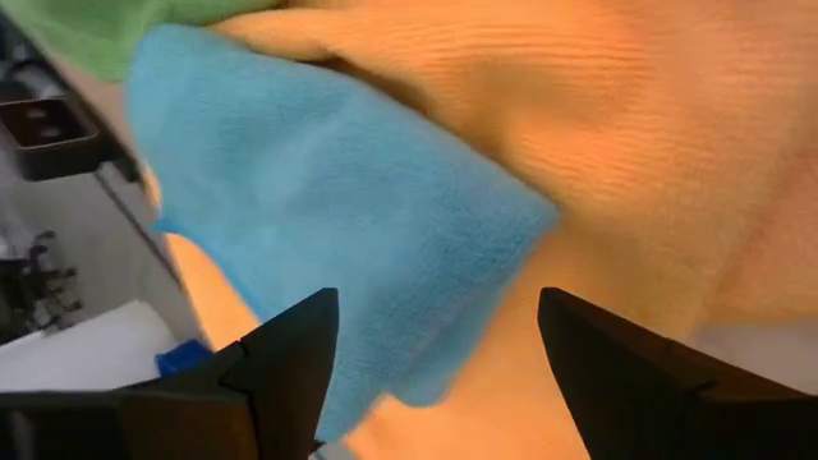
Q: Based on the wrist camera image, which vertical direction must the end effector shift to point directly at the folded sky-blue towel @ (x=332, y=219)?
Up.

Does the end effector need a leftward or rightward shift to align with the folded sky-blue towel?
Left.

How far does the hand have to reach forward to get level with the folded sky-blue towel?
Approximately 0.028 m.

